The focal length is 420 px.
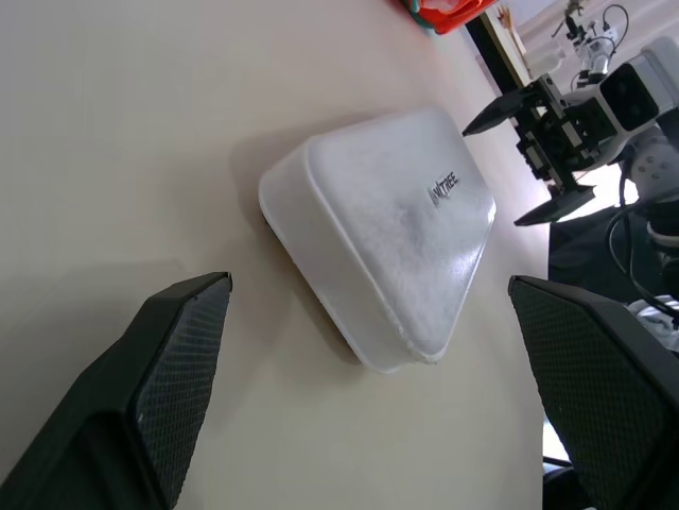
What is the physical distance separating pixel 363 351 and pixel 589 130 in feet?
0.848

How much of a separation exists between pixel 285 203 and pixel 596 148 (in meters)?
0.266

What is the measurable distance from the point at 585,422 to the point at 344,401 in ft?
0.294

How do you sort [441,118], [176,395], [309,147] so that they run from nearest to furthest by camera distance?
1. [176,395]
2. [309,147]
3. [441,118]

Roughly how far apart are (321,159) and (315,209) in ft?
0.054

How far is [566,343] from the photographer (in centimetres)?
7.8

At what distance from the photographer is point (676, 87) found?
262 millimetres

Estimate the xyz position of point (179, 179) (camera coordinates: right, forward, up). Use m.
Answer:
(-0.049, 0.129, 0.024)

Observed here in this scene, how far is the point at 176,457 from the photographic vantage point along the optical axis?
2.74 inches

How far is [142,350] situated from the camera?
0.064 metres

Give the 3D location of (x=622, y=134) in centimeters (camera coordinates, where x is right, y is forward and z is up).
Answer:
(19.5, 28.5, 8.5)

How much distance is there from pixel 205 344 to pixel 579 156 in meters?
0.311

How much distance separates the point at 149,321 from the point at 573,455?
79 mm

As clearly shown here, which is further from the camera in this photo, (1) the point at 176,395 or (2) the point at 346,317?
(2) the point at 346,317

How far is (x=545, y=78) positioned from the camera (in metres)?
0.314

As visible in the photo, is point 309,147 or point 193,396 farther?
point 309,147

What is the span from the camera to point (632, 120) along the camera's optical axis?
277 mm

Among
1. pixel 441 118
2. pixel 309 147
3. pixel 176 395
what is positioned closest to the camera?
pixel 176 395

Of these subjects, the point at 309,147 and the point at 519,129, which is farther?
the point at 519,129

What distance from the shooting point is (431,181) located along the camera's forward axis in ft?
0.656

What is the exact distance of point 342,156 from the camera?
5.58 inches

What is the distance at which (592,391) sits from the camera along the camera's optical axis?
0.227ft

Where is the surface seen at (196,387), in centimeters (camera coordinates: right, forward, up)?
(-2.7, 7.9, -2.5)
